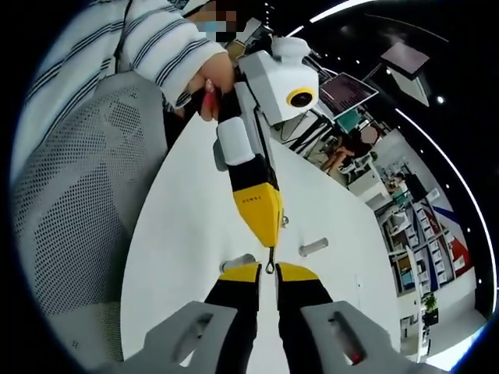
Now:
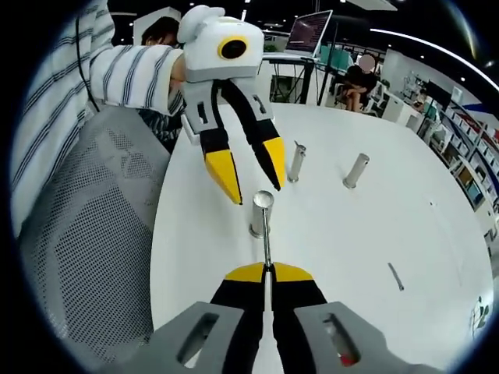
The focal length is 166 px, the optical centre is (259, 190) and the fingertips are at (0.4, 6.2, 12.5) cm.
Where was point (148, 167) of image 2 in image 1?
[142, 157]
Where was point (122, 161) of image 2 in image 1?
[120, 140]
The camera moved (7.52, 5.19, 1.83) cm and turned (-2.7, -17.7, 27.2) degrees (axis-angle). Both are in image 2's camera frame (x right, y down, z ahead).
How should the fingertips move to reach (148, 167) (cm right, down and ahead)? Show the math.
In image 1: (142, 157)
Lens distortion: large, but it has little effect on this depth
Corrected for the turn = (142, 157) rotated by (2.7, 17.7, -27.2) degrees = (202, 193)
Parallax in x = 202 - 148 = 54 px
Pixels from centre = 202 - 259 = -57 px
Depth = (focal length × move right - pixels from centre × move ahead) / parallax = (166 × 7.52 - (-57) × 1.83) / 54 = (1248.32 - (-104.31)) / 54 = 1352.63 / 54 = 25.0 cm
Right of the camera ≈ -20.3 cm
Down from the camera ≈ -4.2 cm
Offset = (right, down, depth) - fingertips = (-20.3, -4.2, 25.0) - (0.4, 6.2, 12.5) = (-20.7, -10.4, 12.5) cm
Would the fingertips close on that exact spot? no
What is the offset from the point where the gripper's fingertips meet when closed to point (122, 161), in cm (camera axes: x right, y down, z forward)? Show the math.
In image 1: (120, 140)
Lens distortion: too large to triangulate
Depth ≈ 19.2 cm
Right of the camera ≈ -22.0 cm
Down from the camera ≈ -4.7 cm
Offset = (right, down, depth) - fingertips = (-22.0, -4.7, 19.2) - (0.4, 6.2, 12.5) = (-22.4, -10.9, 6.7) cm
Would the fingertips close on that exact spot? no
